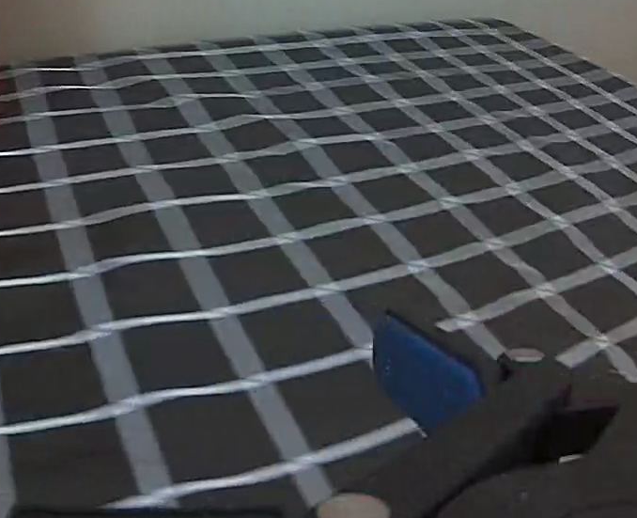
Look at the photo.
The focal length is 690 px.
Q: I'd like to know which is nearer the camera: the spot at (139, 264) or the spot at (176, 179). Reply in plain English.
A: The spot at (139, 264) sits closer.
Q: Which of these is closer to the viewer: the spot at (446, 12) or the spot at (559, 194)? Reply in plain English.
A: The nearer one is the spot at (559, 194).
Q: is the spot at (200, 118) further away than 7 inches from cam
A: Yes
